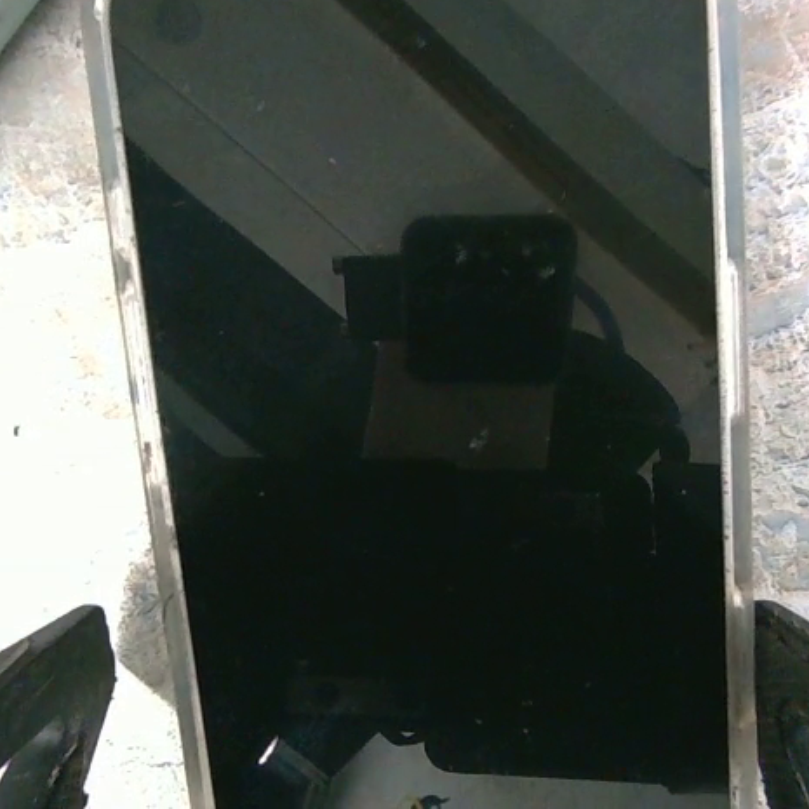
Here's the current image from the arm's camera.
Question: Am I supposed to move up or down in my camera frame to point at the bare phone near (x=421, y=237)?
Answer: up

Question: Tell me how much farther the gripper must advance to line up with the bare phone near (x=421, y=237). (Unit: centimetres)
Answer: 1.0 cm

